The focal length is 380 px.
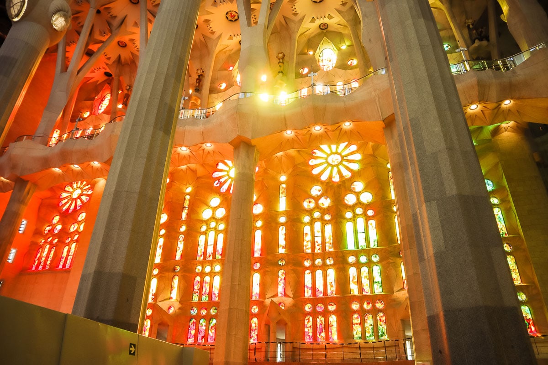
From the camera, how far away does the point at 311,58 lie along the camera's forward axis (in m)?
23.8

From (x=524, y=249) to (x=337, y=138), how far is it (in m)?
9.27

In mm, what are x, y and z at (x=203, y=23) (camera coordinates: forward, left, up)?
(22766, 4221, 9521)

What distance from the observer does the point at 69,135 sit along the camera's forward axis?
789 inches

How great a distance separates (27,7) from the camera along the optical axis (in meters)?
14.1

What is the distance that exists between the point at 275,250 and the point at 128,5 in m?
17.4

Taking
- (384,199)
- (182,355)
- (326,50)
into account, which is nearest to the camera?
(182,355)

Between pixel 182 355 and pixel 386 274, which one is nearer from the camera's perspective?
pixel 182 355

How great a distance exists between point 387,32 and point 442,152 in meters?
3.53

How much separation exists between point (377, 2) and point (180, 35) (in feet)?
16.0

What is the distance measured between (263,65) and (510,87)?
9.56 meters

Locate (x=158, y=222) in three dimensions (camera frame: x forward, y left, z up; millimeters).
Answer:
(7887, 2399, -828)

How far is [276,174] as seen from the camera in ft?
71.8

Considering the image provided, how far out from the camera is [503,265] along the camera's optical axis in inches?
207

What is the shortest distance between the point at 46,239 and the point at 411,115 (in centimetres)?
2408

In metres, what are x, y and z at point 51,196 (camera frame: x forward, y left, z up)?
(24.59, 14.36, -0.93)

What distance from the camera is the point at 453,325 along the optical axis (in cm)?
504

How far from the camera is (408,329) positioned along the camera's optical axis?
16750mm

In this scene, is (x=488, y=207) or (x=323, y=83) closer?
(x=488, y=207)

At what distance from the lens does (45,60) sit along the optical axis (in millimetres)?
25141

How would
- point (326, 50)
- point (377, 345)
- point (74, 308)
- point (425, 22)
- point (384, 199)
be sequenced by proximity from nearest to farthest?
point (74, 308)
point (425, 22)
point (377, 345)
point (384, 199)
point (326, 50)

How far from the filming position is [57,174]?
19500 millimetres

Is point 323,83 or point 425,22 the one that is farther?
point 323,83
